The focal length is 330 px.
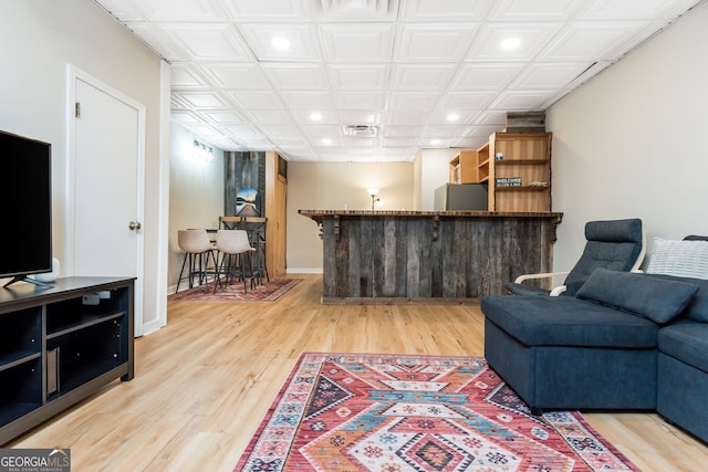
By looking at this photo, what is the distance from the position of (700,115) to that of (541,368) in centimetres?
224

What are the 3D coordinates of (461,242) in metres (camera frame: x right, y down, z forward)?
(1.37, 0.08, 4.22)

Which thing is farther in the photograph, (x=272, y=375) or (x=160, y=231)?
(x=160, y=231)

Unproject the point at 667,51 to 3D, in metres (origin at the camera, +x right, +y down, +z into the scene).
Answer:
(2.45, -1.44, 2.60)

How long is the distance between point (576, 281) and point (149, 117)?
13.1ft

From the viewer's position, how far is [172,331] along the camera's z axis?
118 inches

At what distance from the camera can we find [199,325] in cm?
318

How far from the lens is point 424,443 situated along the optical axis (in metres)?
1.41

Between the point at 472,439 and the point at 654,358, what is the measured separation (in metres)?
1.00

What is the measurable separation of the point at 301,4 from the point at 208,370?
103 inches

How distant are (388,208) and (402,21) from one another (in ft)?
16.5

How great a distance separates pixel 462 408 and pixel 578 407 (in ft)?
1.81

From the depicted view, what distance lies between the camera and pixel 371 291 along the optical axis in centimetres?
423

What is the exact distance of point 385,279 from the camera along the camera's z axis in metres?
4.23

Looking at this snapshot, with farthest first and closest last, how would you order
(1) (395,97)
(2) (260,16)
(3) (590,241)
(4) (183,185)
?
(4) (183,185), (1) (395,97), (3) (590,241), (2) (260,16)

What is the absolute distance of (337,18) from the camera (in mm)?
2559

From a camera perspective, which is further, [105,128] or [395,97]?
[395,97]

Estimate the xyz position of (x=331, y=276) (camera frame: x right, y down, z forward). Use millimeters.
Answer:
(-287, 518, 4215)

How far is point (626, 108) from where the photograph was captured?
3016 millimetres

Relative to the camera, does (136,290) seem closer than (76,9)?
No

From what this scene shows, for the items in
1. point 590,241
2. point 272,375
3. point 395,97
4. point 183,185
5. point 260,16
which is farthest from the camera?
point 183,185

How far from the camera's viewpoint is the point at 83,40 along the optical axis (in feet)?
7.42

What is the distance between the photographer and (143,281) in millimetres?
2885
